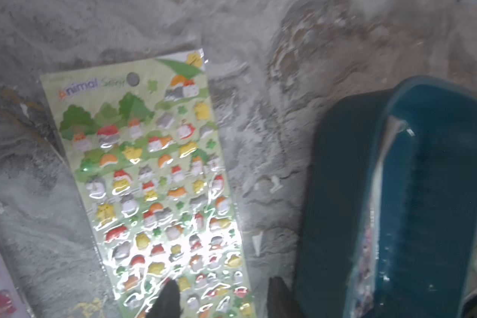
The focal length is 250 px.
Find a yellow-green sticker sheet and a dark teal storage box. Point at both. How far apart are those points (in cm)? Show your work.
Yellow-green sticker sheet: at (133, 118), depth ≈ 16.2 cm
Dark teal storage box: at (438, 158), depth ≈ 24.5 cm
Offset in the image plane ≈ 26.7 cm
Depth offset = 24.5 - 16.2 = 8.3 cm
Distance = sqrt(offset in the image plane^2 + depth offset^2) = sqrt(26.7^2 + 8.3^2) = 28.0 cm
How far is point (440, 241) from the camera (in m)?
0.24
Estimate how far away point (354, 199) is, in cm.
17.0
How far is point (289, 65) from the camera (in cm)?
20.4
